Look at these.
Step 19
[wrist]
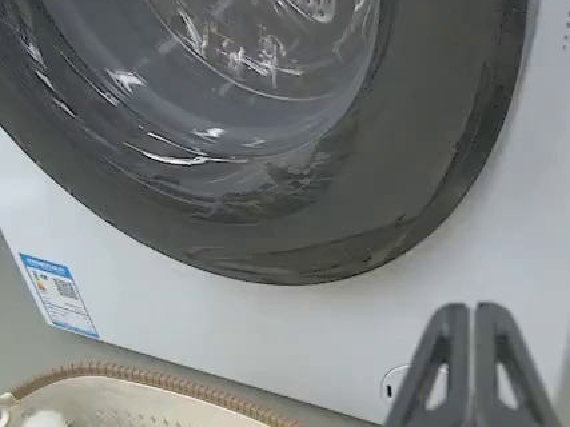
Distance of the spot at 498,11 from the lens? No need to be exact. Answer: 34 cm
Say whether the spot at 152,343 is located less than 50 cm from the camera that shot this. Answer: no
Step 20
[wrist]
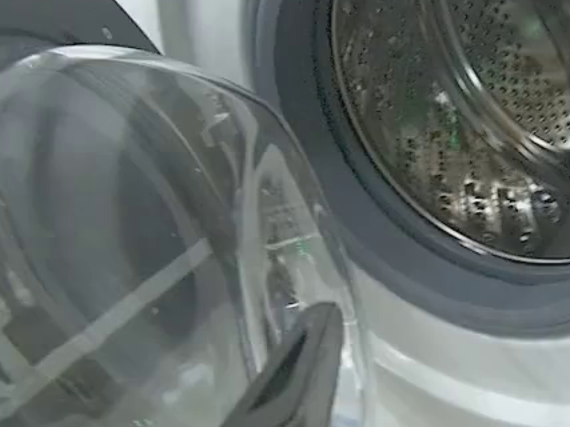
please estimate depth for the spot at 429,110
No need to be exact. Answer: 65 cm
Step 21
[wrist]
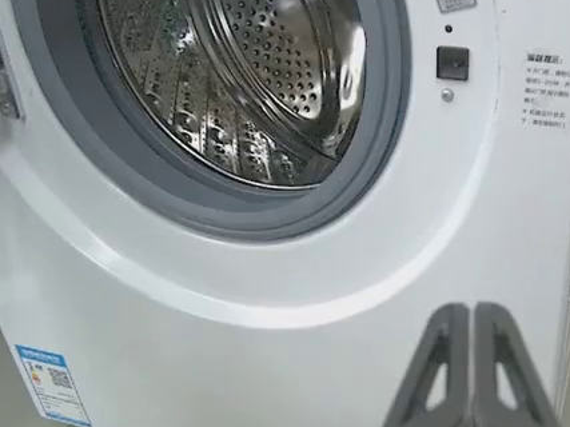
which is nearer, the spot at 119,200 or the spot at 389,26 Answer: the spot at 389,26
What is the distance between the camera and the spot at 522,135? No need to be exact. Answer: 42 cm
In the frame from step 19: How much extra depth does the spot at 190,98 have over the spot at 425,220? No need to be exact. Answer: 16 cm
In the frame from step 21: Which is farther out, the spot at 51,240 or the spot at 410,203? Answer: the spot at 51,240
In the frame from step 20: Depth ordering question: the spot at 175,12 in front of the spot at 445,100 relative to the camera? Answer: yes
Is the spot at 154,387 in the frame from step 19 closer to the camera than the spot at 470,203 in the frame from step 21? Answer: no
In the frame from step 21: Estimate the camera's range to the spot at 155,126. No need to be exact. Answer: 69 cm
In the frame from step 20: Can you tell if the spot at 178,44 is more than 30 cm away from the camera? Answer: yes
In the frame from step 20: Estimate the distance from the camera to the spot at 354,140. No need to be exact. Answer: 59 cm
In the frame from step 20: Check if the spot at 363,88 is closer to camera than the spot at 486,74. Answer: yes
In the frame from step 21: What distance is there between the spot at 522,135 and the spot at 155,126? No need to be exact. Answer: 38 cm
